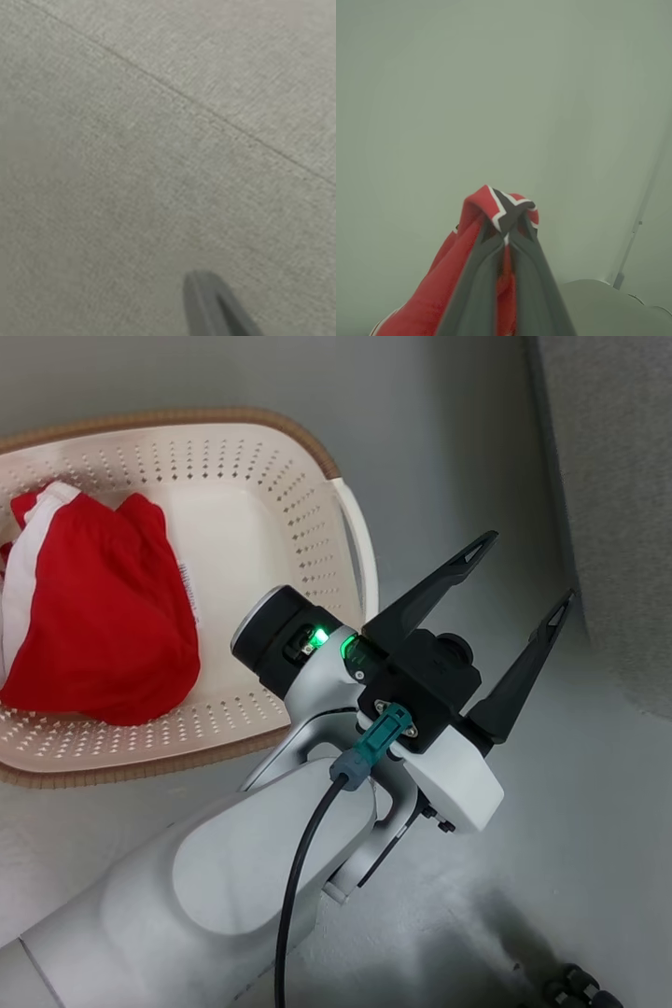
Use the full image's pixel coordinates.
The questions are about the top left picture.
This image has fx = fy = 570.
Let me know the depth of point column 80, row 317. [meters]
Maybe 0.299 meters.

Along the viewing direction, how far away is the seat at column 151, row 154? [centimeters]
Approximately 27.4 centimeters.

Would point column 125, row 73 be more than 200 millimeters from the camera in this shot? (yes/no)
yes

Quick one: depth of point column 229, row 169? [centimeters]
About 26.7 centimeters from the camera.

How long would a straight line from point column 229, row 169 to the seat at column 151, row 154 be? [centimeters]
That's roughly 3.7 centimeters.

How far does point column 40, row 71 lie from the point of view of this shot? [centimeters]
It's about 29.4 centimeters away.

